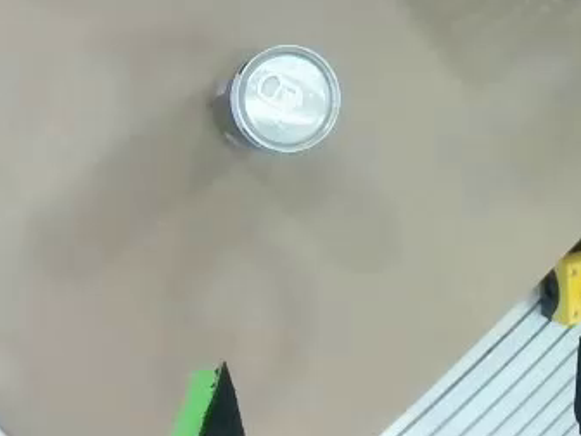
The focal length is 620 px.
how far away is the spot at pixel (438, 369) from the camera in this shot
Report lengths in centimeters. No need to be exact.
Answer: 46 cm
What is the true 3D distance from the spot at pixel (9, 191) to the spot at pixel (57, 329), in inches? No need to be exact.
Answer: 4 in
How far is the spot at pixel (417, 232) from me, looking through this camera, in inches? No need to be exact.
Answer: 17 in
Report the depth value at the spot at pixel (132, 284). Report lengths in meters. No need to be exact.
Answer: 0.42 m
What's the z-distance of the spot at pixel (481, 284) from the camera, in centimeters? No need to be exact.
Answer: 45 cm
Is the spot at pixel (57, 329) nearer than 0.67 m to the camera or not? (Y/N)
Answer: Y
